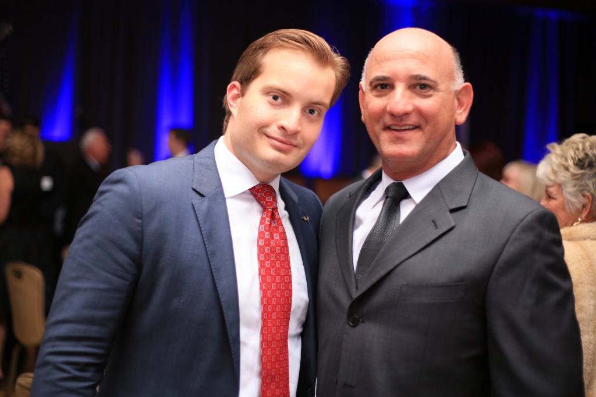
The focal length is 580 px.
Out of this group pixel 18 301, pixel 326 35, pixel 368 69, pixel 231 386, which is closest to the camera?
pixel 231 386

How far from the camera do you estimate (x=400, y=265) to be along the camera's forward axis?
1.56 m

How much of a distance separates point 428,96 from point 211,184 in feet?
2.25

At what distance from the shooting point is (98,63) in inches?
272

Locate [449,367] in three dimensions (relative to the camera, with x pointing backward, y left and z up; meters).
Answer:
(-1.49, -0.39, -0.44)

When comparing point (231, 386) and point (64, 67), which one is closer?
point (231, 386)

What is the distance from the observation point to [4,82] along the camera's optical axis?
21.5 ft

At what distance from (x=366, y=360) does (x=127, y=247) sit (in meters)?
0.69

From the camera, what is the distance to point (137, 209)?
1476 mm

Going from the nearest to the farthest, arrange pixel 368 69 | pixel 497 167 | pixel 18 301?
pixel 368 69 < pixel 18 301 < pixel 497 167

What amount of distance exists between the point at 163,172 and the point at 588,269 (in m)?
1.53

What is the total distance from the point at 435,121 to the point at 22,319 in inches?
108

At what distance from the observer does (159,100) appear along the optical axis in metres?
7.29

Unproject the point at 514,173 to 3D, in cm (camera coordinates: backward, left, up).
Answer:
(-355, -133, 15)

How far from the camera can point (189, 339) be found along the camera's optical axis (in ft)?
4.87

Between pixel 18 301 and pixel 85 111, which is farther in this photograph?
pixel 85 111

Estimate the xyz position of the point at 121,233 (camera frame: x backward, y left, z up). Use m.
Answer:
(-1.45, 0.44, -0.09)

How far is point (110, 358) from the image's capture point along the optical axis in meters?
1.58

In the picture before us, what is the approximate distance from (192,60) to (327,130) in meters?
2.06

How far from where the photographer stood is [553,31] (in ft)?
28.6

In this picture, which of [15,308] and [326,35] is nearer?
[15,308]

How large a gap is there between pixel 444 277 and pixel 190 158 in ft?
2.62

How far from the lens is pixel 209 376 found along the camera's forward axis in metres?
1.49
